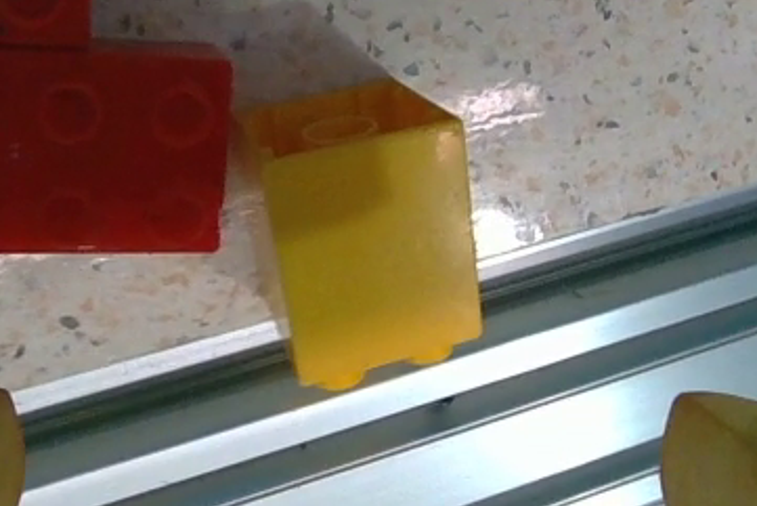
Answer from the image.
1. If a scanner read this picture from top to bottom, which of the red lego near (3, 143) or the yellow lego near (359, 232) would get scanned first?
The red lego
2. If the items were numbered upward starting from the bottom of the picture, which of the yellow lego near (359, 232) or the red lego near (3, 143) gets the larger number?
The red lego
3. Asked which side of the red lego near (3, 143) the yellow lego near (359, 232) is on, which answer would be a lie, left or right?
Left
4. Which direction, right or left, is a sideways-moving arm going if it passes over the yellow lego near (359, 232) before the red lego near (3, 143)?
Left
